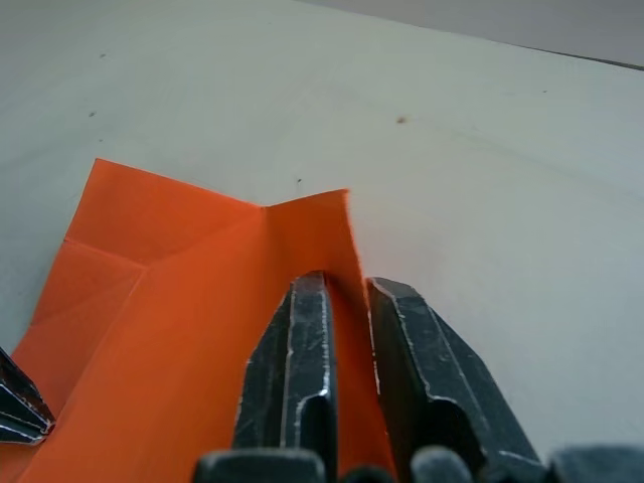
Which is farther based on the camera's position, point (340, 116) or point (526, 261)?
point (340, 116)

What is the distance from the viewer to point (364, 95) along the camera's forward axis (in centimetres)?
17.5

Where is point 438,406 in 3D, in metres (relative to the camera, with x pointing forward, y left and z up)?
(0.060, -0.018, -0.026)

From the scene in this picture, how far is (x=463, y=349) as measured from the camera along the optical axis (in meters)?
0.069

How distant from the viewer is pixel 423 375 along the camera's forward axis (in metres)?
0.063

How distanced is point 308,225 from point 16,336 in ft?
0.395

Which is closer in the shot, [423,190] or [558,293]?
[558,293]

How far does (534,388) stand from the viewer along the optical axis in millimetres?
96

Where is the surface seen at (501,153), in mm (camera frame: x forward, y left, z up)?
(138, -63, 30)

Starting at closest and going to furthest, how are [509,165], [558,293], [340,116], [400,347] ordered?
[400,347] → [558,293] → [509,165] → [340,116]

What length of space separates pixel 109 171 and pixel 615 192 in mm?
184

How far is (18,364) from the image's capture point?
0.139 m

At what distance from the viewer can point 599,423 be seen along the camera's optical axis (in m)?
0.090

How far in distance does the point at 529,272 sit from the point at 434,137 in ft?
0.209

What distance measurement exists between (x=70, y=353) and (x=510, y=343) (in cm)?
14.2

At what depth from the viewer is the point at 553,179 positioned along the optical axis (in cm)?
12.7

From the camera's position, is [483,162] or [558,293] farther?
[483,162]

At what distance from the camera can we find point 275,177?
15.5 centimetres

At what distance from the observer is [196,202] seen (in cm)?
15.2

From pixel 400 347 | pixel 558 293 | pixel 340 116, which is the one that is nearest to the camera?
pixel 400 347

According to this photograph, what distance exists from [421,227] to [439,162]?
3.1 cm

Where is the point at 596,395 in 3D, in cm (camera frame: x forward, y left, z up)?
(9.2, -6.5, -3.7)

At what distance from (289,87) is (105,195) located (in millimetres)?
98
